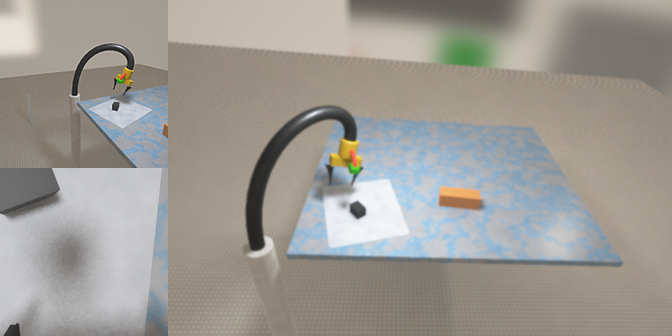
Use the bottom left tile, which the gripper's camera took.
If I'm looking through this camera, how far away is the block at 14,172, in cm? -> 12.5 centimetres
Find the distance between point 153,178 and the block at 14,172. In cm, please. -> 11.8 centimetres
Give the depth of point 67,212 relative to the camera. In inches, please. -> 6.9 inches
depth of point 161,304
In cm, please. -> 20.8 centimetres
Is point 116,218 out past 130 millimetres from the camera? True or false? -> true
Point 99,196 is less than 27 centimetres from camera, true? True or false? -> true
